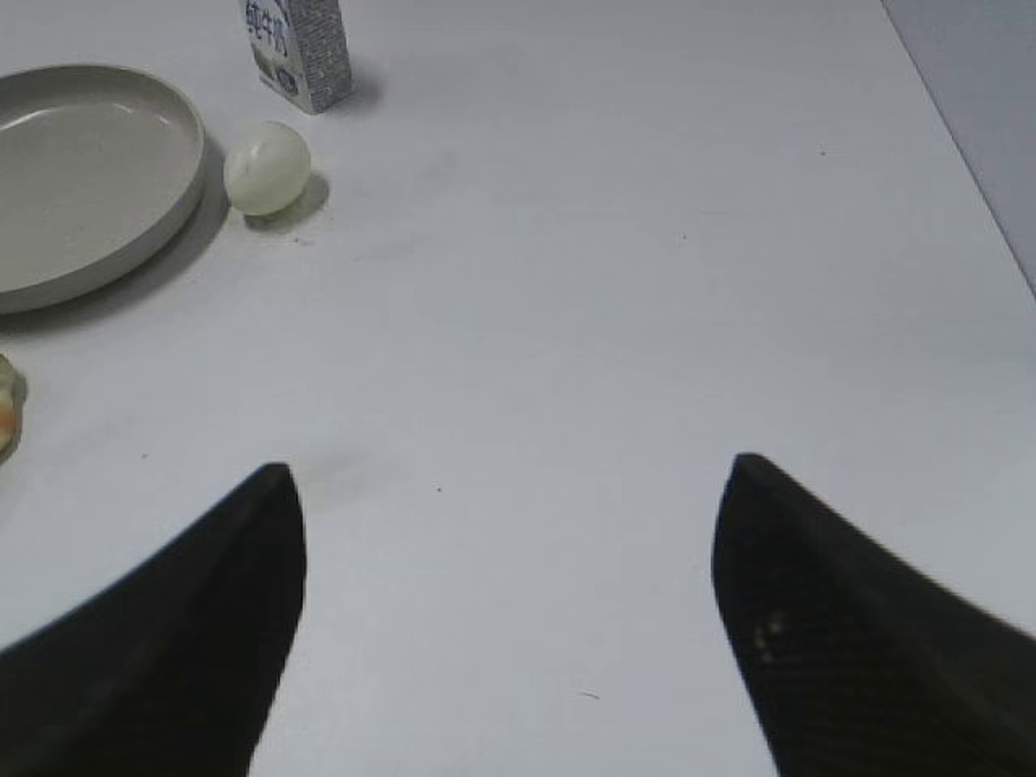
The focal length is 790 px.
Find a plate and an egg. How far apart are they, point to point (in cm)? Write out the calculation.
Plate: pixel (154, 227), depth ≈ 44.4 cm
Egg: pixel (267, 170), depth ≈ 45.1 cm
Offset across the image ≈ 6.9 cm
Depth offset = 45.1 − 44.4 = 0.7 cm
Distance = √(offset across the image² + depth offset²) = √(6.9² + 0.7²) = 6.9 cm
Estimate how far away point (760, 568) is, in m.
0.10
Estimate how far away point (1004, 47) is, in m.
0.52
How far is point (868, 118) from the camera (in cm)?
53.5
